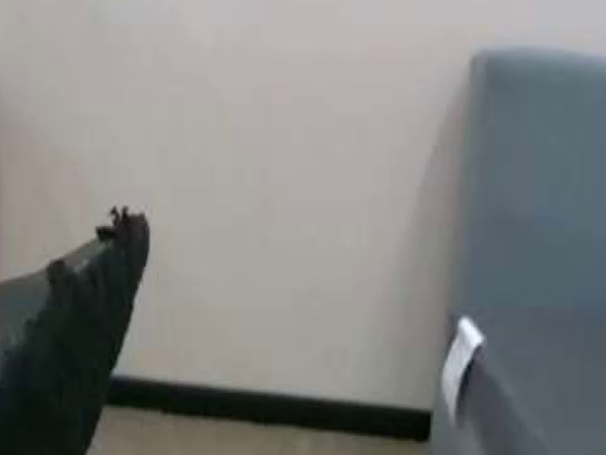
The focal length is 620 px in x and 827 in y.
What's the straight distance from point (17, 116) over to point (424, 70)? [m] 0.71 m.
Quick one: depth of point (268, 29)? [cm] 107 cm.
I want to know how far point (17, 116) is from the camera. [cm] 111 cm.
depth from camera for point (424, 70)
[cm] 106 cm.
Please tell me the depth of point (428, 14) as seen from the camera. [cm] 105 cm.
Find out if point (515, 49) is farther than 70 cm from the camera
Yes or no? Yes.
